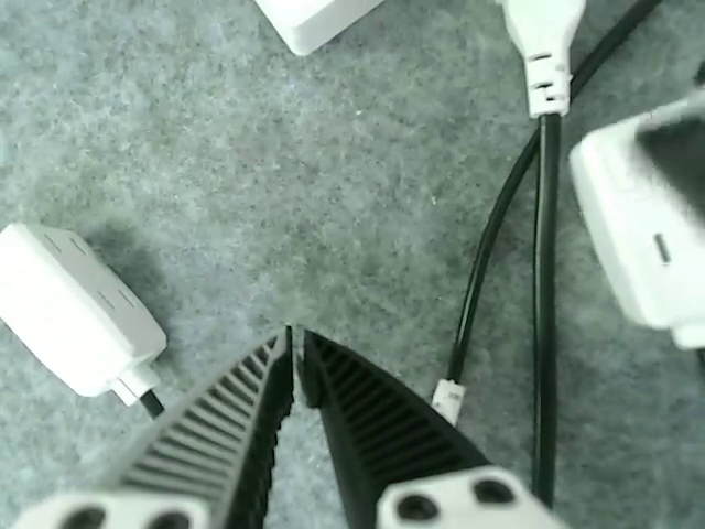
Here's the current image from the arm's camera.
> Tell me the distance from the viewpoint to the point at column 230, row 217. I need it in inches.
approximately 6.0 inches
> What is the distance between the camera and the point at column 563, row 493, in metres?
approximately 0.136 metres
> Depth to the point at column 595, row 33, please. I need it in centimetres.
approximately 13.5 centimetres
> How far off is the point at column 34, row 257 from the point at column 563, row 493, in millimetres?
approximately 156 millimetres
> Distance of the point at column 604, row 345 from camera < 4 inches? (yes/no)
no
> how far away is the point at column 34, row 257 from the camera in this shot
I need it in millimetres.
approximately 133 millimetres
